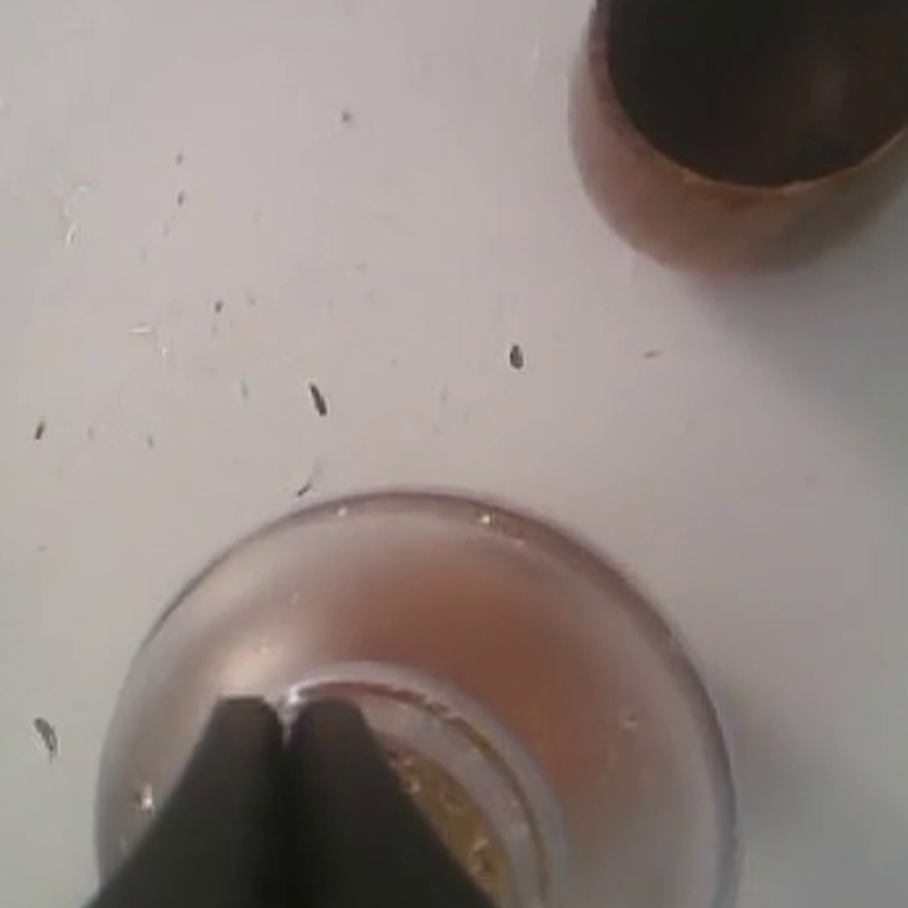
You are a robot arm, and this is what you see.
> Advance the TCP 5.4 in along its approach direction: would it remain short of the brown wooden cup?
Yes.
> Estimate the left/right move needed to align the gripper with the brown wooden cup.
4.3 in right.
